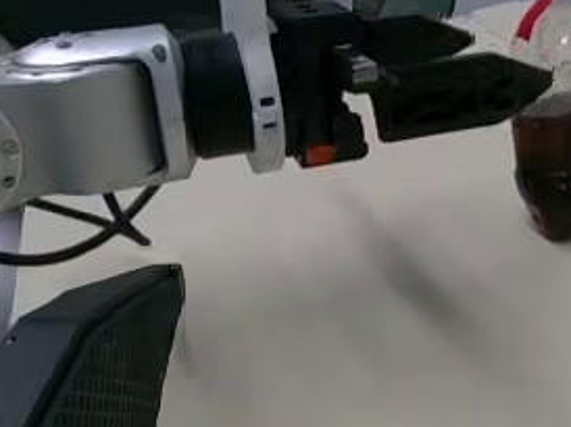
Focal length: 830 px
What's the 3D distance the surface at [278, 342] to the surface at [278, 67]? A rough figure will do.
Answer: 12 cm
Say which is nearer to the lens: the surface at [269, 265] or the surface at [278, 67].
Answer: the surface at [278, 67]
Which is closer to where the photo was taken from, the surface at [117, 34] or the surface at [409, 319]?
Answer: the surface at [117, 34]
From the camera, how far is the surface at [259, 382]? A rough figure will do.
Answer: 34 cm
